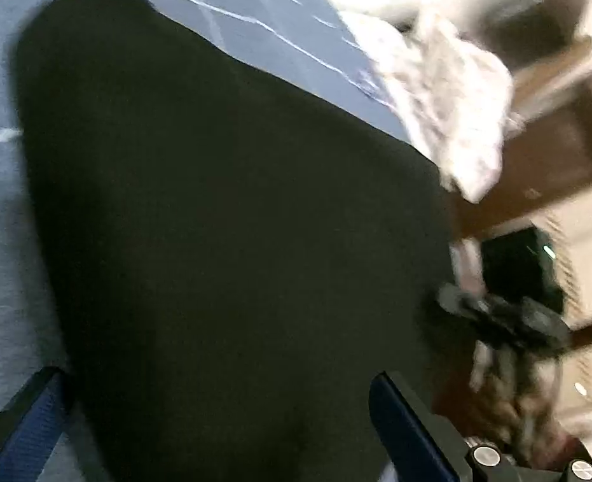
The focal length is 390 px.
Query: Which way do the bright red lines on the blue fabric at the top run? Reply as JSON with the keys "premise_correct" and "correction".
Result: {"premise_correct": false, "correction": "The lines on the blue fabric are white, not bright red."}
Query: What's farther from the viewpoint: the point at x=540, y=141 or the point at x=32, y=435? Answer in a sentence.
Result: Of the point at x=540, y=141 and the point at x=32, y=435, the one with the larger depth is the point at x=540, y=141.
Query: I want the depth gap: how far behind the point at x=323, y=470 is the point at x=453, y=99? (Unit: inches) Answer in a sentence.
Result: Relative to the point at x=323, y=470, the point at x=453, y=99 is further back by 33.6 inches.
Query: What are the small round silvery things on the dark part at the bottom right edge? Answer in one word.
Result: Screws
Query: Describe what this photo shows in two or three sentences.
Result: A large, very dark item that looks like cloth fills most of the view, with blue fabric marked by white lines behind it. Parts of a gripper show along the bottom edge. The right side is blurry, with some pale patterned fabric, brown areas and a black and grey mechanical-looking object.
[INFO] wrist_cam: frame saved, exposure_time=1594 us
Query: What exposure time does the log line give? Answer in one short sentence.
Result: The exposure time is 1594 us.
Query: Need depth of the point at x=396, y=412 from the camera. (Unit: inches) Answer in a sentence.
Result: From where the picture was taken, the point at x=396, y=412 is about 3.8 inches away.
